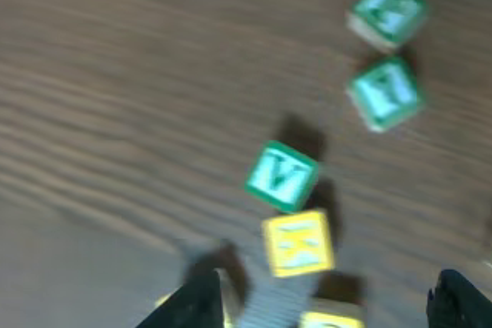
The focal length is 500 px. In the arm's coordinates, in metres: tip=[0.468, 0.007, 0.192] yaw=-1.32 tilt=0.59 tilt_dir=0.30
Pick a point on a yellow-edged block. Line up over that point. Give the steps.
Yellow-edged block: pixel (295, 234)
Spot straight below the gripper: (329, 230)
Gap right in the image ≈ -0.018 m
Gap up in the image ≈ -0.003 m
Image right, in the arm's axes = (cos(yaw), sin(yaw)) = (cos(-1.32), sin(-1.32)) = (0.248, -0.969)
Image up, in the arm's axes = (-sin(yaw), cos(yaw)) = (0.969, 0.248)
Move = gap right × image right + gap up × image up = -0.018 × (0.248, -0.969) + (-0.003) × (0.969, 0.248) = (-0.007, 0.017) m
Target = tip + move = (0.468, 0.007) + (-0.007, 0.017) = (0.461, 0.024) m
Distance to move = √((-0.007)² + 0.017²) = 0.018 m
Already lined up (within 0.02 m)? 0.018 < 0.02, so yes
